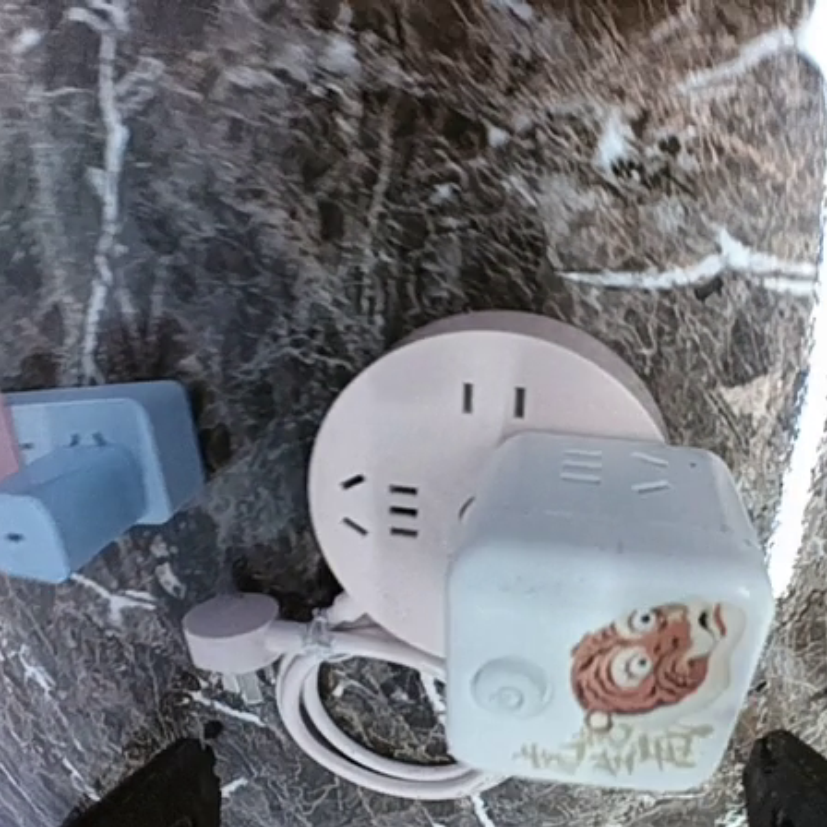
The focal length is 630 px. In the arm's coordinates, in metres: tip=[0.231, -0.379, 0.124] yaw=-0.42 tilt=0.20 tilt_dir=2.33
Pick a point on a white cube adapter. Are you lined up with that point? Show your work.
White cube adapter: at (611, 600)
Going straight down, the gripper lands at: (506, 713)
Offset right in the image ≈ 0.017 m
Offset up in the image ≈ 0.026 m
Image right, in the arm's axes = (cos(yaw), sin(yaw)) = (cos(-0.42), sin(-0.42)) = (0.913, -0.408)
Image up, in the arm's axes = (-sin(yaw), cos(yaw)) = (0.408, 0.913)
Move = offset right × image right + offset up × image up = 0.017 × (0.913, -0.408) + 0.026 × (0.408, 0.913) = (0.026, 0.017) m
Goal = tip + move = (0.231, -0.379) + (0.026, 0.017) = (0.257, -0.362) m
Distance to move = √(0.026² + 0.017²) = 0.031 m
Lined up (within 0.02 m)? 0.031 ≥ 0.02, so no
